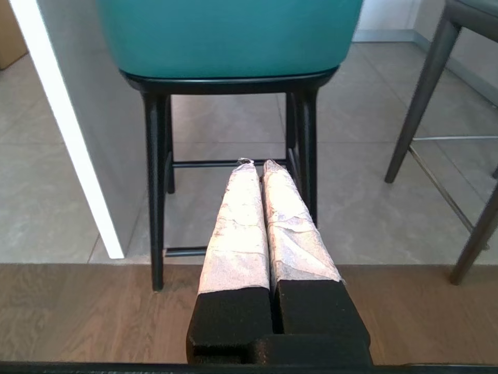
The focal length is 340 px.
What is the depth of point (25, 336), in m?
0.779
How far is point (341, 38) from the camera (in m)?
0.481
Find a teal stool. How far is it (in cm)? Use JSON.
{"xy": [194, 47], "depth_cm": 46.0}
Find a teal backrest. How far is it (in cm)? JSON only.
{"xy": [174, 38], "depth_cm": 44.9}
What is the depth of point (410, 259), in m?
0.927
